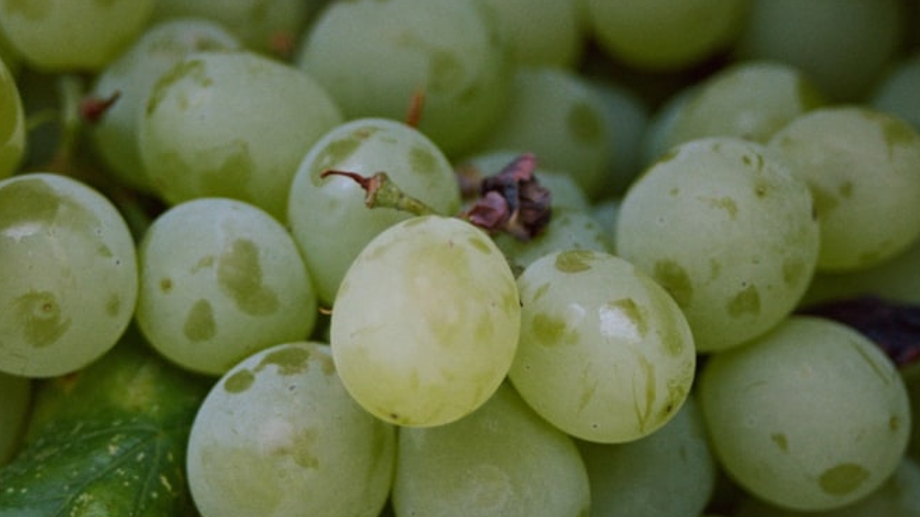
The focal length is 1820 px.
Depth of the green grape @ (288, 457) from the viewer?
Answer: 15.8 centimetres
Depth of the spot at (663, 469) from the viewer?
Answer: 17.5 centimetres
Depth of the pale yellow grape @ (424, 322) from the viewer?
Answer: 14.7 centimetres
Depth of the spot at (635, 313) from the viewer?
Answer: 15.6 centimetres
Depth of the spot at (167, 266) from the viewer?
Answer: 17.0 centimetres
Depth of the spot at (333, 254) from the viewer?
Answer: 17.0 centimetres
